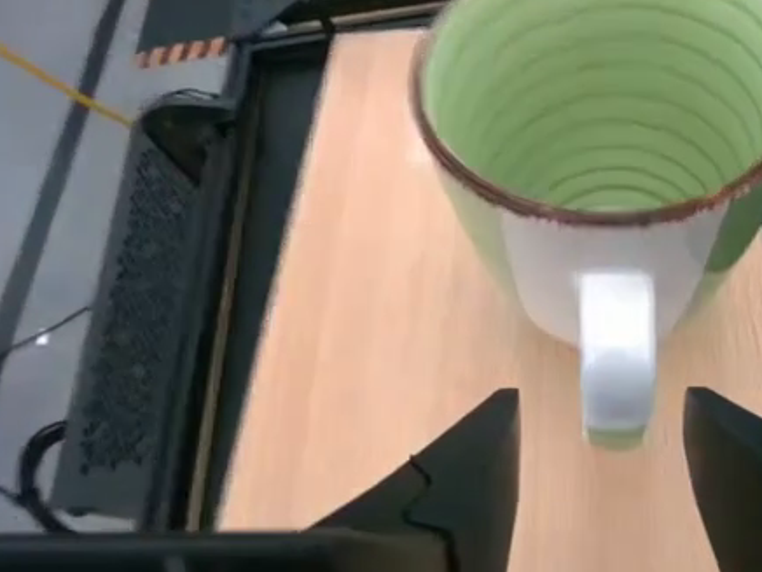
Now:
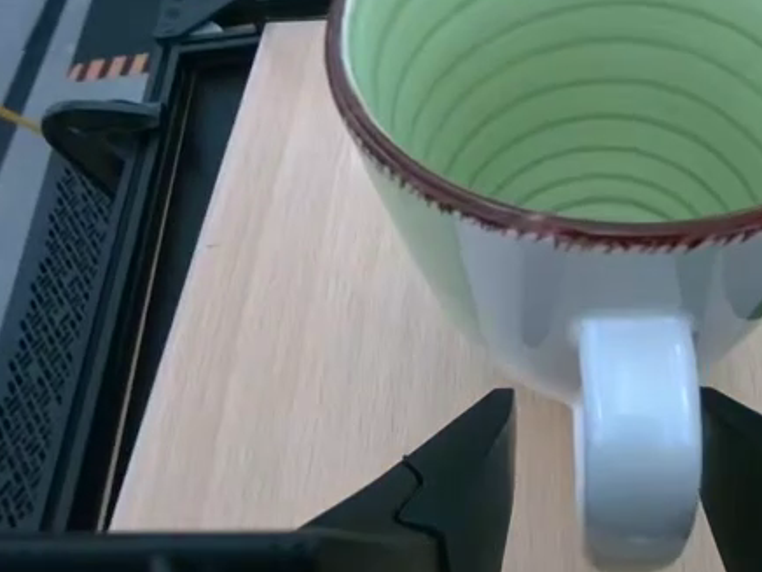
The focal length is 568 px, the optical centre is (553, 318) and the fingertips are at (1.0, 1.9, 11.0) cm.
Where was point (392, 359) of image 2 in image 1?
[449, 314]
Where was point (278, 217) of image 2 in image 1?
[353, 202]
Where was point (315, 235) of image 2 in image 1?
[383, 216]
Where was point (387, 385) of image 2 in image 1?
[445, 335]
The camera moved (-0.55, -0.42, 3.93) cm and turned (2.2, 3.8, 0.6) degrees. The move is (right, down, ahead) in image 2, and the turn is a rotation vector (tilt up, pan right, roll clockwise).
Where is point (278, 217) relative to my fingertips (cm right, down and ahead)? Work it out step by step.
Same point in image 1: (353, 202)
Lens distortion: small
Without the rotation = (353, 202) rotated by (-2.2, -3.8, -0.6) degrees = (310, 224)
Shift in x = 310 - 278 = 32 px
Pixels from centre = 310 - 553 = -243 px
Depth = (focal length * move right - pixels from centre * move ahead) / shift = (568 * (-0.55) - (-243) * 3.93) / 32 = (-312.4 - (-954.99)) / 32 = 642.59 / 32 = 20.1 cm
Right of the camera = (x - centre x) * depth / focal length = (278 - 553) * 20.1 / 568 = -9.7 cm
Down from the camera = (y - centre y) * depth / focal length = (217 - 318) * 20.1 / 568 = -3.6 cm
Offset = (right, down, depth) - fingertips = (-9.7, -3.6, 20.1) - (1.0, 1.9, 11.0) = (-10.7, -5.5, 9.1) cm
Would the fingertips close on that exact spot? no
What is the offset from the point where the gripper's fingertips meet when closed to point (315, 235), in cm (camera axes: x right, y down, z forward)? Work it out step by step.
Same point in image 1: (383, 216)
Lens distortion: small
Without the rotation = (383, 216) rotated by (-2.2, -3.8, -0.6) degrees = (341, 238)
Shift in x = 341 - 315 = 26 px
Pixels from centre = 341 - 553 = -212 px
Depth = (focal length * move right - pixels from centre * move ahead) / shift = (568 * (-0.55) - (-212) * 3.93) / 26 = (-312.4 - (-833.16)) / 26 = 520.76 / 26 = 20.0 cm
Right of the camera = (x - centre x) * depth / focal length = (315 - 553) * 20.0 / 568 = -8.4 cm
Down from the camera = (y - centre y) * depth / focal length = (235 - 318) * 20.0 / 568 = -2.9 cm
Offset = (right, down, depth) - fingertips = (-8.4, -2.9, 20.0) - (1.0, 1.9, 11.0) = (-9.4, -4.8, 9.0) cm
Would the fingertips close on that exact spot? no
